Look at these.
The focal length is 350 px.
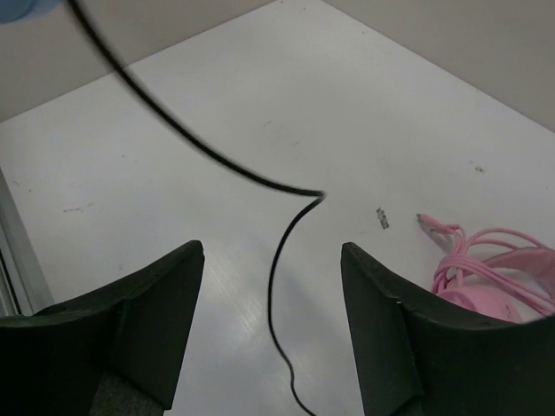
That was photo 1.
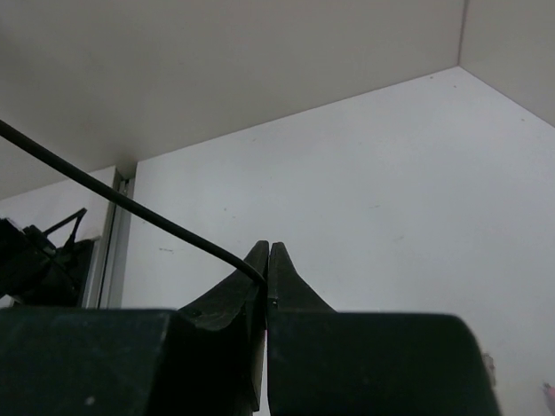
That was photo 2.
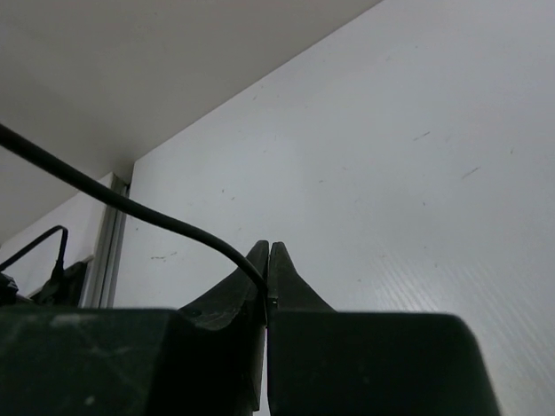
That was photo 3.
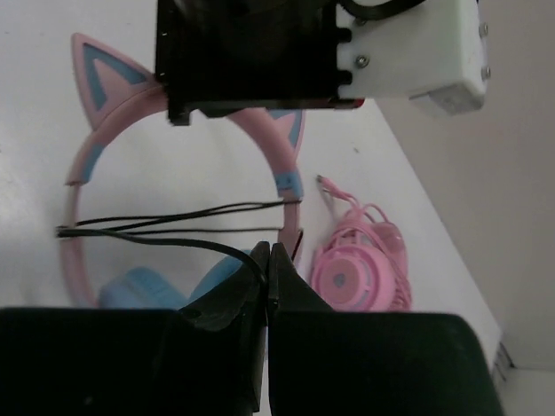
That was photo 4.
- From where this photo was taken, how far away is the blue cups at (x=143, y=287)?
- 8.5 inches
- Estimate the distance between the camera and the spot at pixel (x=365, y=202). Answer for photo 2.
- 19.9 inches
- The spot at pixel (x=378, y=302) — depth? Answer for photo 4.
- 15.5 inches
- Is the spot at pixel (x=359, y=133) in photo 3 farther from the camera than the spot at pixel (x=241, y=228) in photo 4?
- no
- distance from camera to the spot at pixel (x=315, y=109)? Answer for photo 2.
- 27.9 inches
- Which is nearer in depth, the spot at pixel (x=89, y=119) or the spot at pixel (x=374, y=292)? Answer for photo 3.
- the spot at pixel (x=374, y=292)
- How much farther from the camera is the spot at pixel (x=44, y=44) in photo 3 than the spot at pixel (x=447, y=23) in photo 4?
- 13.5 inches
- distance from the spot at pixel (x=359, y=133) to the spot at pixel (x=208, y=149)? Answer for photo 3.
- 9.2 inches
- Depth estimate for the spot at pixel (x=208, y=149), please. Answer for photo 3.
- 19.9 inches
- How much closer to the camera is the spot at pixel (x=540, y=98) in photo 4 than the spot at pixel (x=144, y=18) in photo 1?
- 4.2 inches
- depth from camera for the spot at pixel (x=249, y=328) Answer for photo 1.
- 15.1 inches
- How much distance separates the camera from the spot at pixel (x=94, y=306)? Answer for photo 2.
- 19.0 inches
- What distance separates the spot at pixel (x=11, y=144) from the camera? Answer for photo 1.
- 22.4 inches
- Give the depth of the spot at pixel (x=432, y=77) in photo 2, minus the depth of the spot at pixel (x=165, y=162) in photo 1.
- 7.0 inches
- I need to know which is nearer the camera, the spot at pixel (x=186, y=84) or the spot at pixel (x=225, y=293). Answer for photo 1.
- the spot at pixel (x=225, y=293)
